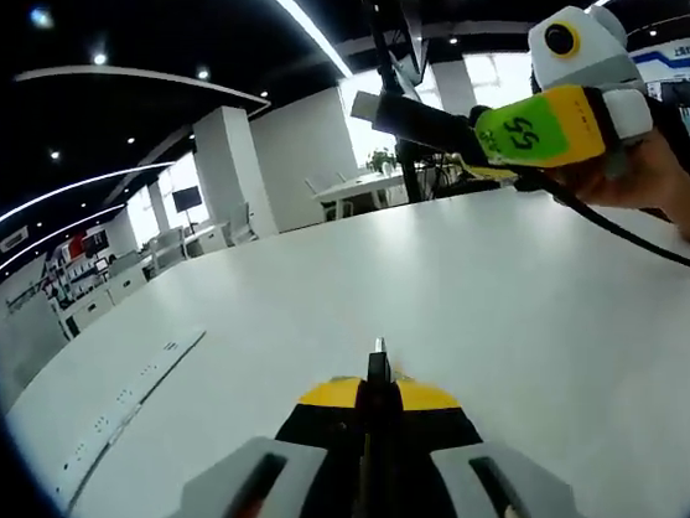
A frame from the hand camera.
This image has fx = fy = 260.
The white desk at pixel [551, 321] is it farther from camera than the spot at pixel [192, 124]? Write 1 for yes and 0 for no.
0
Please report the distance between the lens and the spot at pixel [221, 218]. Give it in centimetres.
~394.9 centimetres.
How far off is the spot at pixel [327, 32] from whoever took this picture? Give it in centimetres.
~244.3 centimetres.
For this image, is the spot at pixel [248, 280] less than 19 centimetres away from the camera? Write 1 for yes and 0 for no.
0
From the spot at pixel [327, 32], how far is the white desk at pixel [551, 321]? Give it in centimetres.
~379.1 centimetres.
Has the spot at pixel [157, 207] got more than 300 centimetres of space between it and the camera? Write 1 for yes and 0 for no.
1
